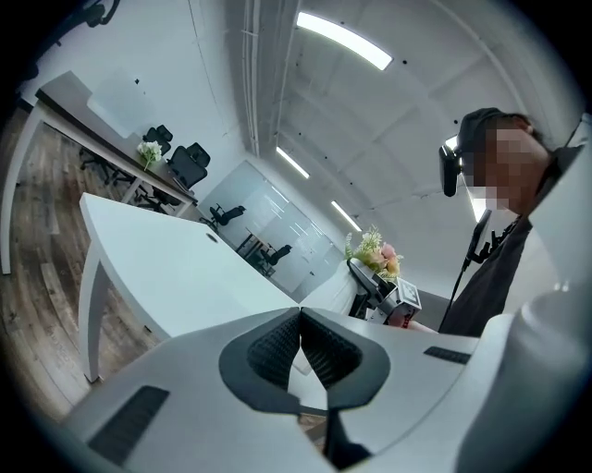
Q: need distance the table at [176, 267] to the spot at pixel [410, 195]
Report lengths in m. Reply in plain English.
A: Roughly 3.95 m in a straight line.
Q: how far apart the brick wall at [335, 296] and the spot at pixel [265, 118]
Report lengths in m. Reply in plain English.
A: There isn't a brick wall in this view.
